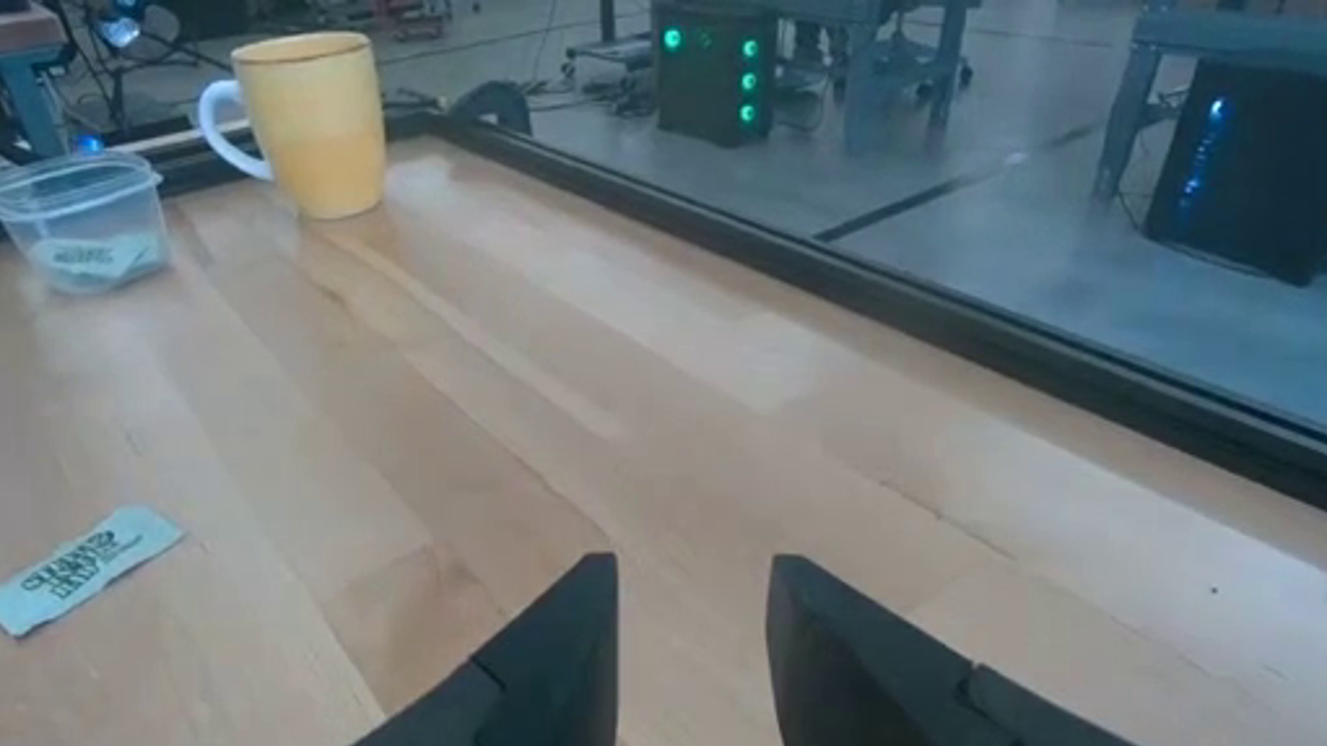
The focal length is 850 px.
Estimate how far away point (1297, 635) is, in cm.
24.7
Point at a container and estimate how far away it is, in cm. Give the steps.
Position in the image: (74, 204)
Endpoints: (65, 157), (82, 292)
Size in the image = √((82 - 65)² + (292 - 157)²) = 136 px
Actual size ≈ 8.1 cm
Distance from the camera = focal length · actual size / size in the image = 850 · 8.1 / 136 = 50.6 cm
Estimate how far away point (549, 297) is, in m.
0.459
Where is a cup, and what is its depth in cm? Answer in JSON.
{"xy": [305, 89], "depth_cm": 51.4}
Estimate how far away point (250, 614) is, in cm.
27.9
